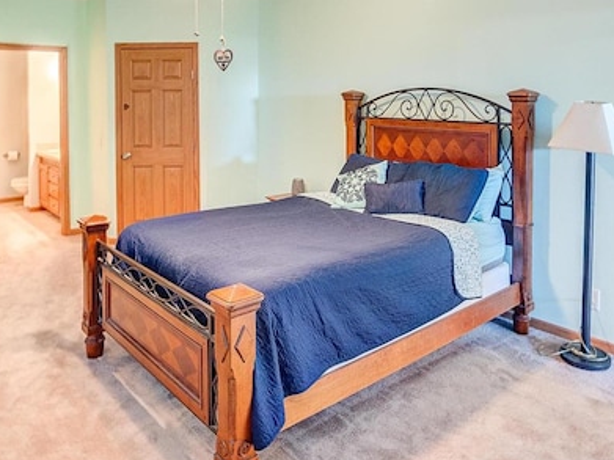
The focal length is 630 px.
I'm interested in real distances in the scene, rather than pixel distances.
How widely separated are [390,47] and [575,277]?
2.28m

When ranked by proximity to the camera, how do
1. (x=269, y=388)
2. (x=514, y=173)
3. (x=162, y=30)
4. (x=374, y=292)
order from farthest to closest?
(x=162, y=30), (x=514, y=173), (x=374, y=292), (x=269, y=388)

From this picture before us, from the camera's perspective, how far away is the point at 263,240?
3.30 meters

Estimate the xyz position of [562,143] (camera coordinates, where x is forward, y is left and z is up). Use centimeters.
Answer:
(342, -140, 47)

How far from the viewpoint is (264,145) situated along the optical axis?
21.5 ft

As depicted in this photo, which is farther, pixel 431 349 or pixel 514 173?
pixel 514 173

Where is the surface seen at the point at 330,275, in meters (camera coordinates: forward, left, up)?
(2.79, -0.11, -0.20)

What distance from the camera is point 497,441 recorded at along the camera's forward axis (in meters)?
2.79

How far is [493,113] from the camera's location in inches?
167

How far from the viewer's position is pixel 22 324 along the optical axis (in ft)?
14.0

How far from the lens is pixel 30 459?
2.65m

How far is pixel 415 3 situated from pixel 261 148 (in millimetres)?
2405

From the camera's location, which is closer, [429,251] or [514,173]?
[429,251]

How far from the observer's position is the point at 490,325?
13.9 ft

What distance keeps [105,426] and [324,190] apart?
3.33 meters

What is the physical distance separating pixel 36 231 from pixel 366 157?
14.4 ft

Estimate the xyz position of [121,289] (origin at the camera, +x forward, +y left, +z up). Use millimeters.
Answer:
(3336, 977, -317)

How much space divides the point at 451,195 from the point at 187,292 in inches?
75.2

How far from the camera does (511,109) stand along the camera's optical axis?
158 inches

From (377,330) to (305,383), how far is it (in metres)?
0.56

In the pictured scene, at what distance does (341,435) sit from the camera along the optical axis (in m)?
2.85

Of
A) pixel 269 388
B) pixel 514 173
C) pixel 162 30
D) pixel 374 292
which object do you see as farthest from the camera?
pixel 162 30
